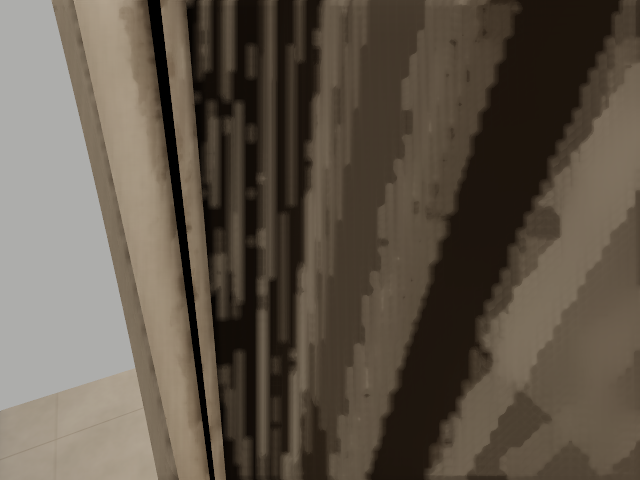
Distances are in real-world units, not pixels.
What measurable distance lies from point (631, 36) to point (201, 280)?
449 mm

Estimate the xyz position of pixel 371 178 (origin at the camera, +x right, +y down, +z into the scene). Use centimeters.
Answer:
(1.8, -2.2, 13.2)

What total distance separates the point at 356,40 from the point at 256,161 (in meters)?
0.120

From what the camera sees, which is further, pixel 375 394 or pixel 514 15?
pixel 375 394

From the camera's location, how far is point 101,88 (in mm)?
367

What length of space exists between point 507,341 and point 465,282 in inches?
0.71

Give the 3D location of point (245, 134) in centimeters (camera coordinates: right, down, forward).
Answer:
(-4.8, -6.8, 24.0)

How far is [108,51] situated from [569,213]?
41.3 centimetres

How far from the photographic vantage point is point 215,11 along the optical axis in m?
0.245

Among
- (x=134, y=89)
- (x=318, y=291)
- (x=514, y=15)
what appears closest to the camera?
(x=514, y=15)

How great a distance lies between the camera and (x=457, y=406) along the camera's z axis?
11.5 cm

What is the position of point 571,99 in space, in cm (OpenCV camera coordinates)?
(4.8, -2.7, 7.1)

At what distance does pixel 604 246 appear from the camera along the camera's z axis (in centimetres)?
7.1

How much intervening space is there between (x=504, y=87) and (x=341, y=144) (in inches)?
2.74

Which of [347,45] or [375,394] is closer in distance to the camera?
[347,45]

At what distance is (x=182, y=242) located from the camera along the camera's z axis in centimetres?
46.2

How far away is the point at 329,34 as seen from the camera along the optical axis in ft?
0.450

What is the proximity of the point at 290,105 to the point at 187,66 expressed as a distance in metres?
0.207

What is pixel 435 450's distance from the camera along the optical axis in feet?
0.424

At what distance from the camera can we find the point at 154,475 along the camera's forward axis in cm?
120.4

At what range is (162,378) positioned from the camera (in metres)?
0.605

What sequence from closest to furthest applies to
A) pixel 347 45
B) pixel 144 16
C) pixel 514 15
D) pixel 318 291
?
pixel 514 15
pixel 347 45
pixel 318 291
pixel 144 16

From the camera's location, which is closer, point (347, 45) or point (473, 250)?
point (473, 250)
